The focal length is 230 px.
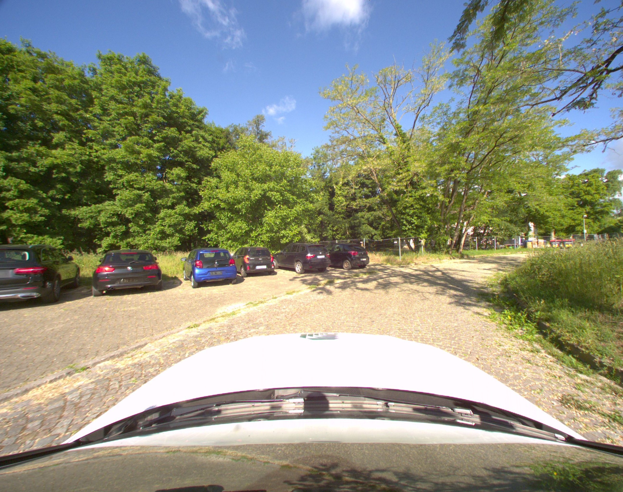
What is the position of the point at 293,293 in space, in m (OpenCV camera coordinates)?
(-0.75, 1.61, 7.74)

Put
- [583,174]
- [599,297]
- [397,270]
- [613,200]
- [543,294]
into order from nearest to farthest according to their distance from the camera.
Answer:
[599,297] → [543,294] → [397,270] → [613,200] → [583,174]

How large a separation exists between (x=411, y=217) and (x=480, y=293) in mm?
13446

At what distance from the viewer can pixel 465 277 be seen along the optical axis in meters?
10.3

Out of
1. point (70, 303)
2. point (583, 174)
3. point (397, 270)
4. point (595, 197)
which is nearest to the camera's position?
point (70, 303)

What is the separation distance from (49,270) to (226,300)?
15.1 ft

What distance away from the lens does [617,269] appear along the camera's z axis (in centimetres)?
446

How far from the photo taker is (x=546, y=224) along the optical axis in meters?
39.0

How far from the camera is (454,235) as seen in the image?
2144cm

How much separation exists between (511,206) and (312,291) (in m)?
32.7

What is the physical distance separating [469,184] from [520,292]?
652 inches

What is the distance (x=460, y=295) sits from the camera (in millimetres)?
6919

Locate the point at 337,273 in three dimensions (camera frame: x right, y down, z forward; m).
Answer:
(1.17, 1.56, 12.83)

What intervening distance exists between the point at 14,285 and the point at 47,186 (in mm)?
19409

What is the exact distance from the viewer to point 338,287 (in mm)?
8546

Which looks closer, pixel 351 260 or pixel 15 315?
pixel 15 315

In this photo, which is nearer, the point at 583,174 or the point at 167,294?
the point at 167,294

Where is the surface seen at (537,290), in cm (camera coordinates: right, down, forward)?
(536, 111, 566)

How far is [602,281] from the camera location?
14.9 ft

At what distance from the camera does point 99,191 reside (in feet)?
70.1

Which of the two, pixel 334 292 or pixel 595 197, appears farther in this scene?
pixel 595 197

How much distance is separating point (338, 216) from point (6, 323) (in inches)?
1437

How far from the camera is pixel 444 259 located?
20490 mm
